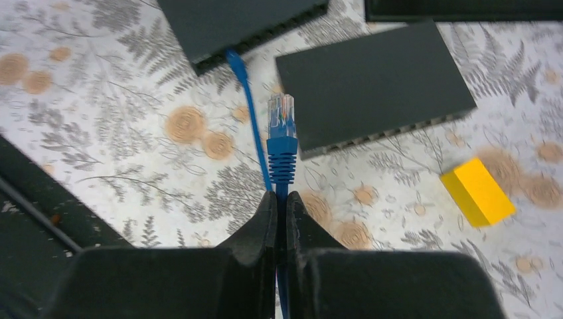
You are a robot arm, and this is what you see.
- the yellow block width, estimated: 0.033 m
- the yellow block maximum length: 0.049 m
